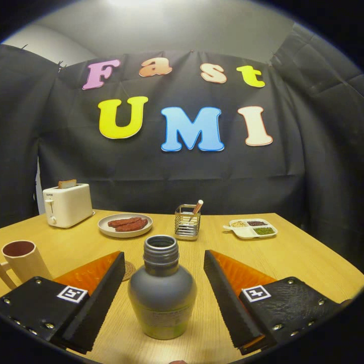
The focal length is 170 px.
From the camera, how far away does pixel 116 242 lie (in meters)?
0.418

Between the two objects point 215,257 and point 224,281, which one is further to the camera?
point 215,257

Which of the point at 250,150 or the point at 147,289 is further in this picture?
the point at 250,150

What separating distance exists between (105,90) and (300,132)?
1.230 metres

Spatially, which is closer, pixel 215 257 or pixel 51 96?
pixel 215 257

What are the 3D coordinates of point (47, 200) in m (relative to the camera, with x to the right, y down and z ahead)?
(-0.492, 0.073, 0.461)

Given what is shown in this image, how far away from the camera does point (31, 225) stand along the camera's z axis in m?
0.459

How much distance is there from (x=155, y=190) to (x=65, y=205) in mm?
459

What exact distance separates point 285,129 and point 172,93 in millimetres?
676

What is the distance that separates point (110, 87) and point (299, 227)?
1.508m

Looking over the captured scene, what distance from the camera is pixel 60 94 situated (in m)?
0.891

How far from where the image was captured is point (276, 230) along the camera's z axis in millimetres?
446

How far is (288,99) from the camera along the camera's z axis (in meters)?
0.728

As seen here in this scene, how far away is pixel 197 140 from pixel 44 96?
135.1 centimetres

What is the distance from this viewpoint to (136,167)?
85.7 cm

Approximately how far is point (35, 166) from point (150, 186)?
35.53 inches

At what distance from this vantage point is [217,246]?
409 mm

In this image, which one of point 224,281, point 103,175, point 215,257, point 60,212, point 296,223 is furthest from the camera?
point 103,175

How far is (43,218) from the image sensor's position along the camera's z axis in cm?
56.8

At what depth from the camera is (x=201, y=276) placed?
276 mm

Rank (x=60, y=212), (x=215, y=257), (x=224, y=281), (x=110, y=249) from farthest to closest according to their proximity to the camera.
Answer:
(x=60, y=212) → (x=110, y=249) → (x=215, y=257) → (x=224, y=281)

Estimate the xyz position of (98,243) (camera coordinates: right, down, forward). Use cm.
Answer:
(-23.7, 20.3, 40.0)

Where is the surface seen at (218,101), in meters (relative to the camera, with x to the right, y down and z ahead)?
(0.212, -0.518, 0.814)
